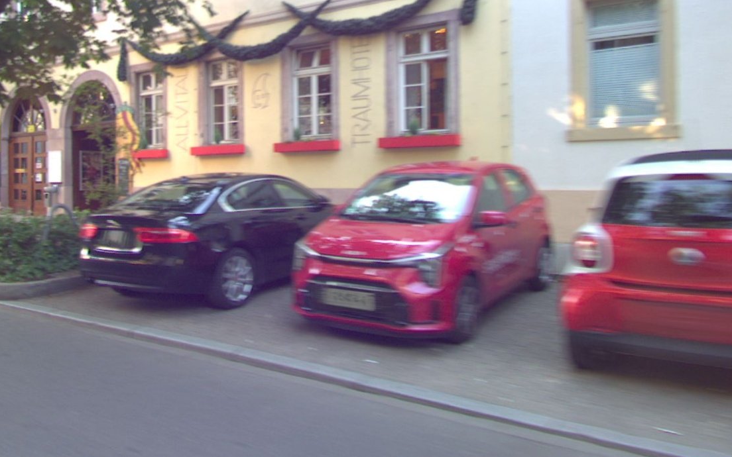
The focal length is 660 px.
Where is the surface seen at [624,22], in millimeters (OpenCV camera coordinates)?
(3811, -3003, 10302)

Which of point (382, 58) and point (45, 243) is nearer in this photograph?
point (45, 243)

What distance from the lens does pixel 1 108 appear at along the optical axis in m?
8.48

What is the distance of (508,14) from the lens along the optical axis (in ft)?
35.7

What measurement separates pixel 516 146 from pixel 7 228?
7.73 meters

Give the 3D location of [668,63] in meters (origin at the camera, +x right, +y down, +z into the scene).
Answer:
(4.21, -2.29, 9.91)

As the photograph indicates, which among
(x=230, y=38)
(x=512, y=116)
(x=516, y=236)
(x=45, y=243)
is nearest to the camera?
(x=516, y=236)

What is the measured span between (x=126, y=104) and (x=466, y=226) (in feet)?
40.0

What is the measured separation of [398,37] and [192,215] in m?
6.80

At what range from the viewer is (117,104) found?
61.5ft

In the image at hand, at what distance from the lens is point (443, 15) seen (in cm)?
1142

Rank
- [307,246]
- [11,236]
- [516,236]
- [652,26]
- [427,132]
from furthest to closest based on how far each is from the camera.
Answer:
1. [427,132]
2. [652,26]
3. [11,236]
4. [516,236]
5. [307,246]

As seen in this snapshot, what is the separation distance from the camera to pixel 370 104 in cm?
1220

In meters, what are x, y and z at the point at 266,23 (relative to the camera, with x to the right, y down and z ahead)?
(-2.03, -4.13, 13.29)

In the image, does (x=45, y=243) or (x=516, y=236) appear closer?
(x=516, y=236)

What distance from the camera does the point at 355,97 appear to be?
488 inches

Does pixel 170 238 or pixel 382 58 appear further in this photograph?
pixel 382 58

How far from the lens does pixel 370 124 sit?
481 inches

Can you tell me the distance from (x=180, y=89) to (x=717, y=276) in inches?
489

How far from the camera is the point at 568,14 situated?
10454 millimetres

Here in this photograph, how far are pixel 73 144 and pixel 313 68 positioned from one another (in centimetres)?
836

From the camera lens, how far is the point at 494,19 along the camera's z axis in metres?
11.0

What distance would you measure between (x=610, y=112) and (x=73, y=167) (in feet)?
44.7
